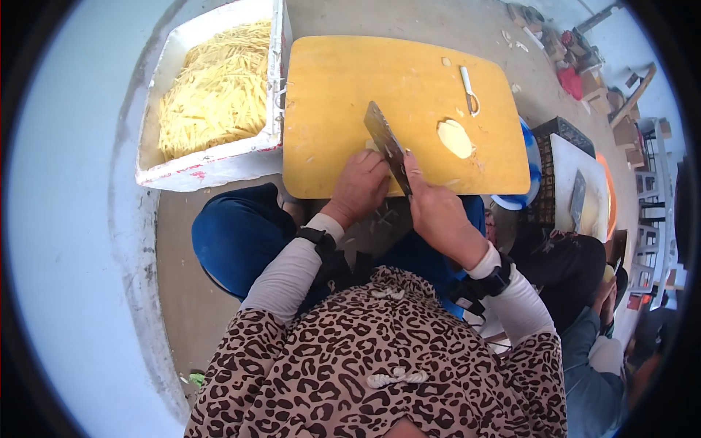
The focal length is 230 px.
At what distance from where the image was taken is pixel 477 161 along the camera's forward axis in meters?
0.433

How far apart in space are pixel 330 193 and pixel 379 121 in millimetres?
160

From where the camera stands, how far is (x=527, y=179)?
448mm

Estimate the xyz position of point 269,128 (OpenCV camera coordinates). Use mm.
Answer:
(-164, -168, 402)

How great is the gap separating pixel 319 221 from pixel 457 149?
316 mm

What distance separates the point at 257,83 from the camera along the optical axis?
1.439ft

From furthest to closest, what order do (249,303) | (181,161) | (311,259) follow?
(181,161) → (311,259) → (249,303)

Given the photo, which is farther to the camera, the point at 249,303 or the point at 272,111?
the point at 272,111

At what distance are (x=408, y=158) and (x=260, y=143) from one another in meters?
0.286

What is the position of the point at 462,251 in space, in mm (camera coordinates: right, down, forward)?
(135, 47, 249)

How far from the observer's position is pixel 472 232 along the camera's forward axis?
0.257 meters

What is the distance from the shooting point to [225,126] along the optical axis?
425 mm

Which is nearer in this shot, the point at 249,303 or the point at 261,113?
the point at 249,303

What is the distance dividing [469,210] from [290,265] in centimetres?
39.1

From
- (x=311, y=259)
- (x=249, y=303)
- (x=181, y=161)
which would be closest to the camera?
(x=249, y=303)

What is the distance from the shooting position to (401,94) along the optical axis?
0.423m

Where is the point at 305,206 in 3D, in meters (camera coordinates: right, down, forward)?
(-0.130, -0.018, 0.619)

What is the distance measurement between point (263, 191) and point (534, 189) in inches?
34.61

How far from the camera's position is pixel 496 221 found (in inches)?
28.52

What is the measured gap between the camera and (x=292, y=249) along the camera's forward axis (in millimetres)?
303

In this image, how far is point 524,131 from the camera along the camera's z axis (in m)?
0.625

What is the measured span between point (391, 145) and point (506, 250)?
69.9cm

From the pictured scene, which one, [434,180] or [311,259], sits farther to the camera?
[434,180]
